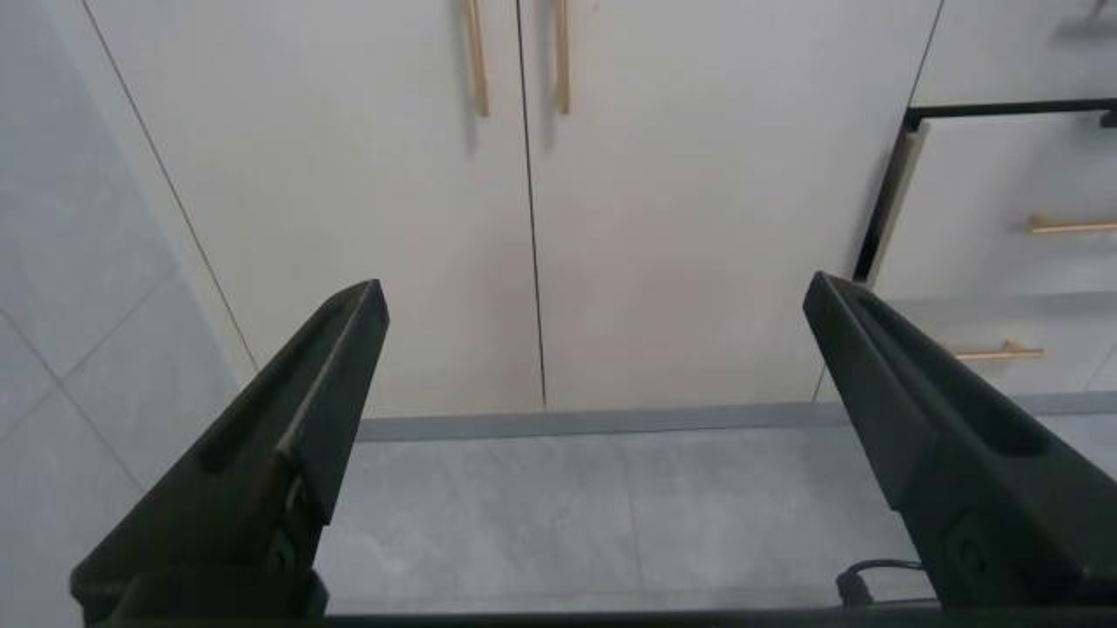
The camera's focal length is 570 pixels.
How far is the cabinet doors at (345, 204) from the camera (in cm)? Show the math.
Actual size ≈ 37.1 cm
Edge pixels: (186, 212), (528, 195)
Size in pixels = √((528 − 186)² + (212 − 195)²) = 342 px
Distance from the camera = focal length × actual size ÷ size in pixels = 570 × 37.1 ÷ 342 = 61.8 cm
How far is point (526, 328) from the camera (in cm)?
74.5
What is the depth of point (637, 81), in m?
0.553
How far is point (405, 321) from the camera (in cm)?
72.5
